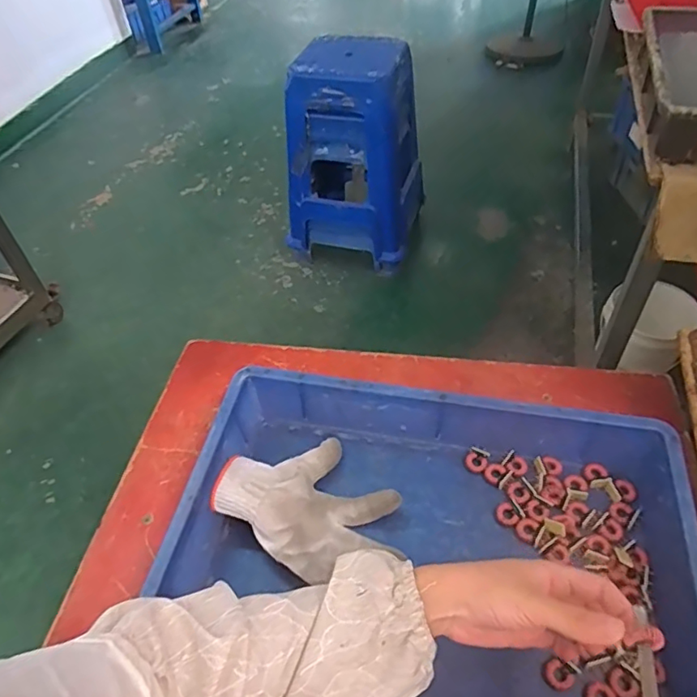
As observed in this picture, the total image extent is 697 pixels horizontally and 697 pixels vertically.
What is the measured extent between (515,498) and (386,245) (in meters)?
1.275

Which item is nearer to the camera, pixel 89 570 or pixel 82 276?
pixel 89 570

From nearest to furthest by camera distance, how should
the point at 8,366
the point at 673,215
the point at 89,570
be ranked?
the point at 89,570 < the point at 673,215 < the point at 8,366

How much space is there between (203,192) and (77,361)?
3.006ft

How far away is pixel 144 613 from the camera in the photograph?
0.340 m

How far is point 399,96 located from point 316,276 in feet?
1.984

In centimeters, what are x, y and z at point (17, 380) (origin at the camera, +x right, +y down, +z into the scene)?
(-99.8, 9.6, 164.2)

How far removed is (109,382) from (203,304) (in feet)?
1.264

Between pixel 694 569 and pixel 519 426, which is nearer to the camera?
pixel 694 569

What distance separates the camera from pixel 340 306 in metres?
1.750

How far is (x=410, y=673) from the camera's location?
1.196 feet

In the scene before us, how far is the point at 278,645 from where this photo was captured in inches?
14.11

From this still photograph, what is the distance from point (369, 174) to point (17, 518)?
1.312 meters

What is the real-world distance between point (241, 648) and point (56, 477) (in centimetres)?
122.6

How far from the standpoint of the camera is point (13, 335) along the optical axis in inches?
64.29

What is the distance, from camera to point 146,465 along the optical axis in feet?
1.988

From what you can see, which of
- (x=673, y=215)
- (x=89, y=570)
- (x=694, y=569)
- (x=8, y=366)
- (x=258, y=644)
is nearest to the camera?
(x=258, y=644)

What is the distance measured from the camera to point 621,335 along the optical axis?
1033 millimetres

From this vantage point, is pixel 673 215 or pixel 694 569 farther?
pixel 673 215

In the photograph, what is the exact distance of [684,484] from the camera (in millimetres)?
472

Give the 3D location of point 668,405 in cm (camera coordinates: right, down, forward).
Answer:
(35.5, 6.3, 60.4)

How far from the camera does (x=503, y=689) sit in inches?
17.72

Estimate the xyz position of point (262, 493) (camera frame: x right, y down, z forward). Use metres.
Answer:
(-0.078, 0.133, 0.499)
